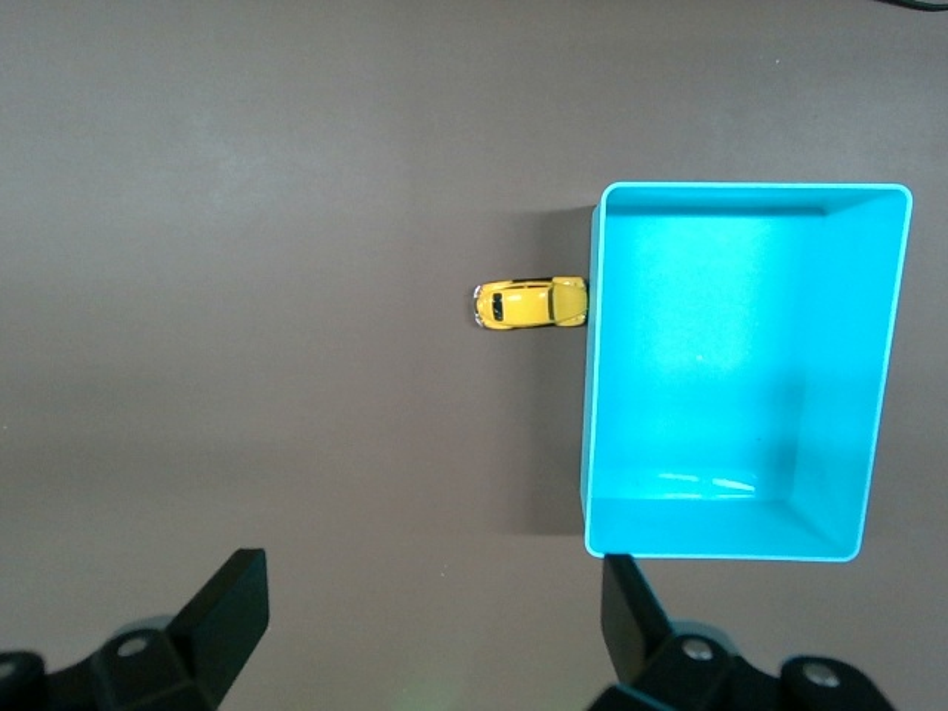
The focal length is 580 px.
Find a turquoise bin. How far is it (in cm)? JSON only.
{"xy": [742, 299], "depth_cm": 55.3}
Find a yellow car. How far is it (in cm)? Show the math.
Pixel: (557, 299)
Endpoints: (529, 280), (532, 326)
Apparent size = √((532 - 529)² + (326 - 280)²) = 46 px
Real size ≈ 4.3 cm
Depth = focal length · real size / apparent size = 580 · 4.3 / 46 = 54.2 cm
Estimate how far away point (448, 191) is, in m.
0.544
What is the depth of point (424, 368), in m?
0.579
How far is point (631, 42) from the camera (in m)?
0.513
